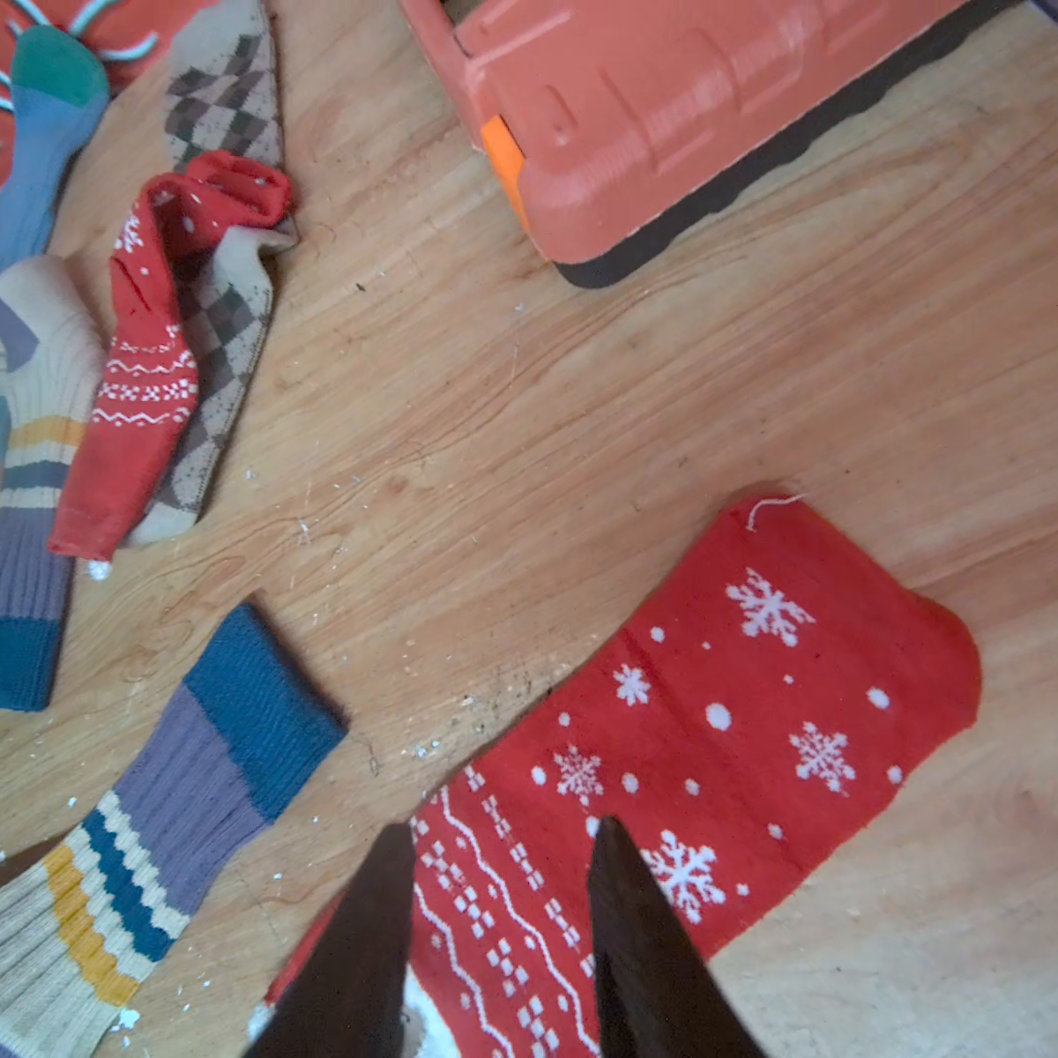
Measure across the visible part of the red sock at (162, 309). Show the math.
True size ≈ 20.6 cm
Edges: (51, 549), (234, 156)
Size in pixels = √((234 - 51)² + (549 - 156)²) = 434 px
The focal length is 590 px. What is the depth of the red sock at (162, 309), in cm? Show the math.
Depth = focal length · true size / size in pixels = 590 · 20.6 / 434 = 28.0 cm
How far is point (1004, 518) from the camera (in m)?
0.166
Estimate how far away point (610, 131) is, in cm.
17.9
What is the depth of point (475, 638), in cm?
21.7
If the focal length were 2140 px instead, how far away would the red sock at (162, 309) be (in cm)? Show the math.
Depth = focal length · true size / size in pixels = 2140 · 20.6 / 434 = 101.6 cm
